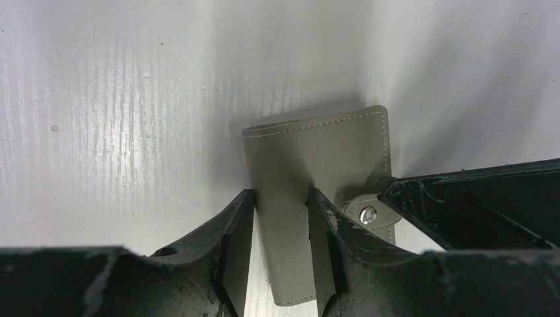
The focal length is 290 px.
Please find the distance between the card holder @ (317,152) and the gripper's fingertips. A rough figure will do. Don't use digits. Answer: One inch
